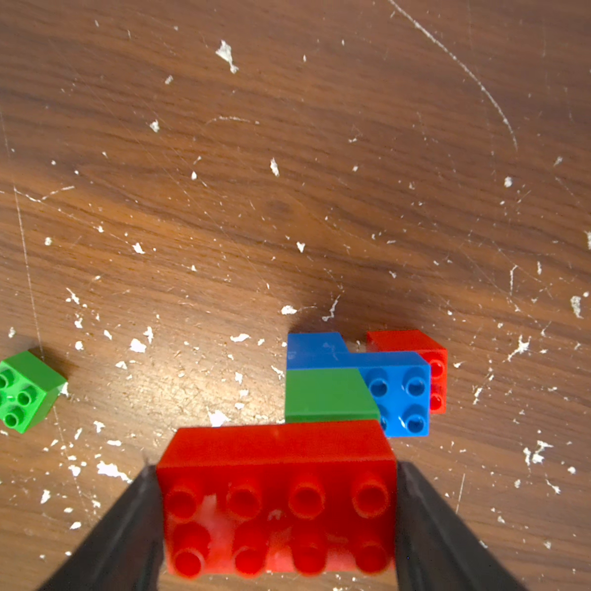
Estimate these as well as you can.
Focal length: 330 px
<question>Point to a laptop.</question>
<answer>I can't see the laptop here.</answer>
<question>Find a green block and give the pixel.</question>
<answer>(327, 393)</answer>
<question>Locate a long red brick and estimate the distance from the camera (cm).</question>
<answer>(276, 517), 8.3 cm</answer>
